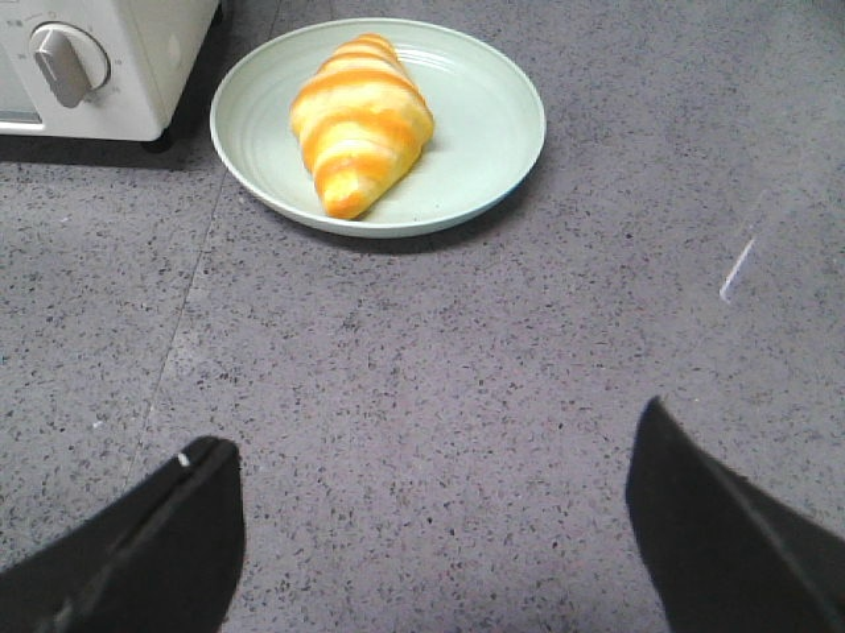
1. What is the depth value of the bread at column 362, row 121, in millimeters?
Around 357 millimeters.
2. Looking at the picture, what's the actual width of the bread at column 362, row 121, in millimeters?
Something like 76 millimeters.
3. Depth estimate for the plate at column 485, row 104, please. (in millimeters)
The plate at column 485, row 104 sits about 423 millimeters away.
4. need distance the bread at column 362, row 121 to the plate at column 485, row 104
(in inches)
I'd say 4.1 inches.
